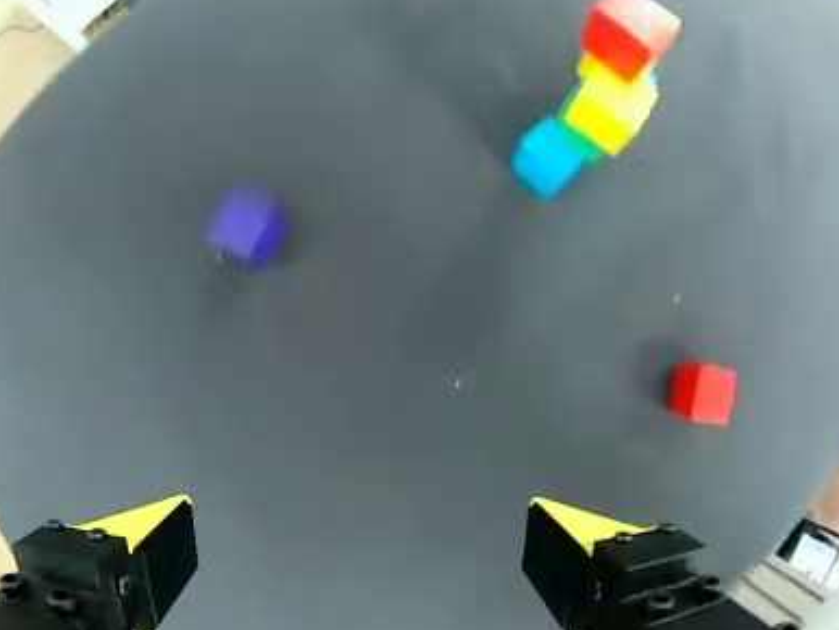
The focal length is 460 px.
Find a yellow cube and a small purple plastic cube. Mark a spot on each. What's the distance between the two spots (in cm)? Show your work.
Yellow cube: pixel (609, 109), depth: about 15.7 cm
Small purple plastic cube: pixel (246, 231), depth: about 23.8 cm
Difference in the image plane: about 17.3 cm
Depth difference = 23.8 - 15.7 = 8.1 cm
Total distance = sqrt(difference in the image plane^2 + depth difference^2) = sqrt(17.3^2 + 8.1^2) = 19.1 cm
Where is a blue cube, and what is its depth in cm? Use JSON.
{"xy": [551, 153], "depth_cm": 21.7}
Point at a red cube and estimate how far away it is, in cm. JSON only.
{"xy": [700, 387], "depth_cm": 20.0}
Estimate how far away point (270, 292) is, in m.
0.27
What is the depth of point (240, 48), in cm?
27.5
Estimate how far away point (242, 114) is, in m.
0.27
